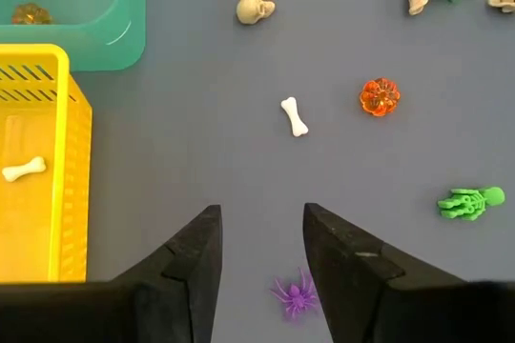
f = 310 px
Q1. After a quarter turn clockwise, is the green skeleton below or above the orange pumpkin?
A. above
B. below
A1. B

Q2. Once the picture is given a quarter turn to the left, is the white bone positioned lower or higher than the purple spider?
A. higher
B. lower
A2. B

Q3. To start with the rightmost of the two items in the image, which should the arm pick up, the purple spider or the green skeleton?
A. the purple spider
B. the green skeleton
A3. B

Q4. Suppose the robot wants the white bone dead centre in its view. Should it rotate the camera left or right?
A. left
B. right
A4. A

